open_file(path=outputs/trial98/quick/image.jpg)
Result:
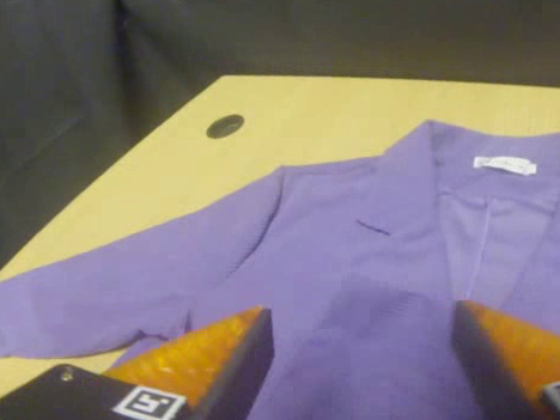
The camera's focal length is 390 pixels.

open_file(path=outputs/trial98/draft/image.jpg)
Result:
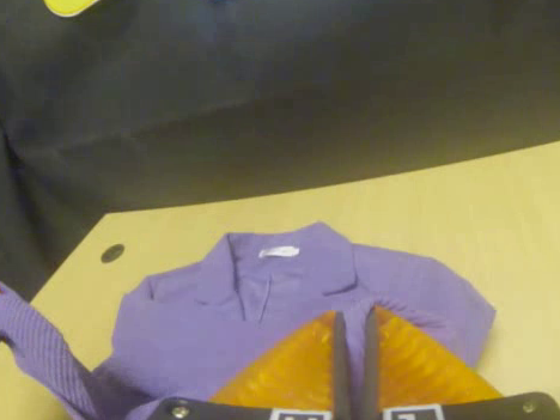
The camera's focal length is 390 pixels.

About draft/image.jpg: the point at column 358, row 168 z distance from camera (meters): 0.575
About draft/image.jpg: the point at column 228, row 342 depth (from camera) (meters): 0.394
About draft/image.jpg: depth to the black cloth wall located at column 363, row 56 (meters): 0.444
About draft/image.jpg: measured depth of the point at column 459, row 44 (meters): 0.394
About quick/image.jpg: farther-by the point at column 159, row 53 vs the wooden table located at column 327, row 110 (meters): 0.301
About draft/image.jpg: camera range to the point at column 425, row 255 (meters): 0.412
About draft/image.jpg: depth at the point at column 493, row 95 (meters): 0.429
